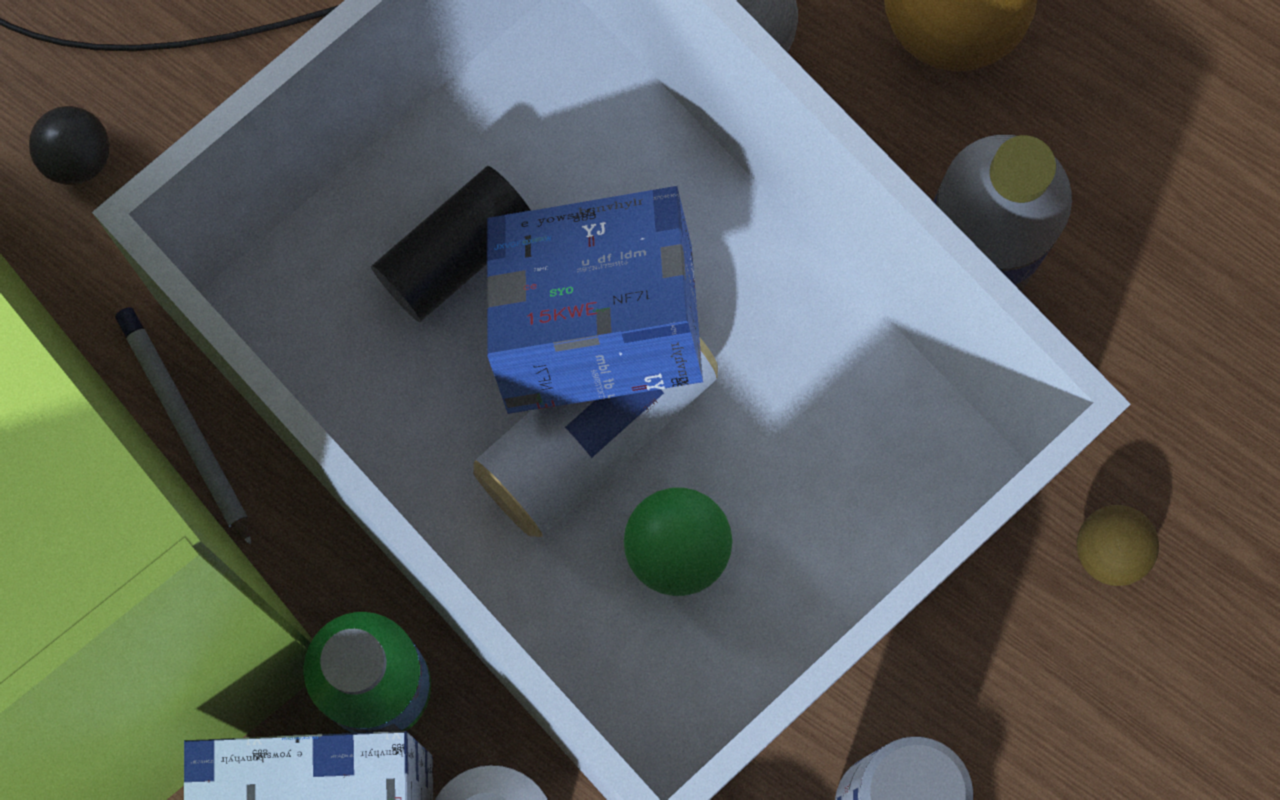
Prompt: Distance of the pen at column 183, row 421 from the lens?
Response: roughly 1.27m

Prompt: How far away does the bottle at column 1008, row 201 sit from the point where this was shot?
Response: roughly 1.16m

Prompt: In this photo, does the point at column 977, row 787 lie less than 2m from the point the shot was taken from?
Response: yes

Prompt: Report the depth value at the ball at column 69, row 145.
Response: roughly 1.27m

